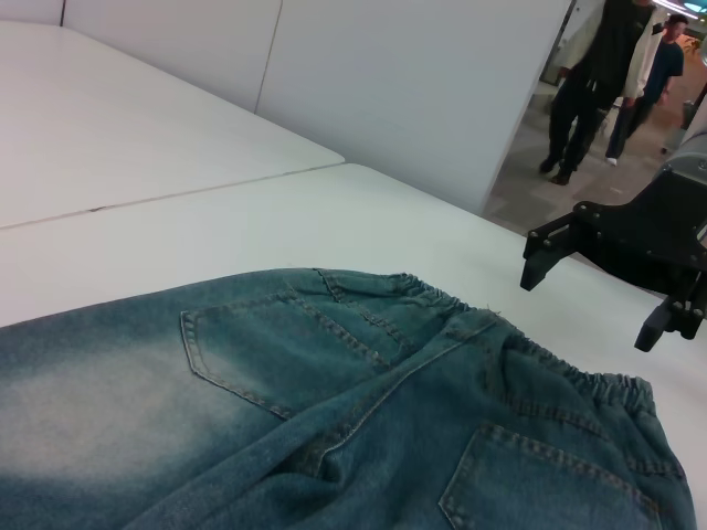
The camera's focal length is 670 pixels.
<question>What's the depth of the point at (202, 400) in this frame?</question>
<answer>Approximately 38.2 cm.</answer>
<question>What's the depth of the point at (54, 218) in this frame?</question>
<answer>Approximately 52.7 cm.</answer>
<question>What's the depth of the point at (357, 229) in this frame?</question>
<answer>Approximately 71.1 cm.</answer>
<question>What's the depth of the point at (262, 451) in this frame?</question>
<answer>Approximately 31.9 cm.</answer>
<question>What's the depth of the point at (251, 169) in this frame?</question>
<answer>Approximately 78.2 cm.</answer>
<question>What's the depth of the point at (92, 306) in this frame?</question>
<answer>Approximately 42.2 cm.</answer>
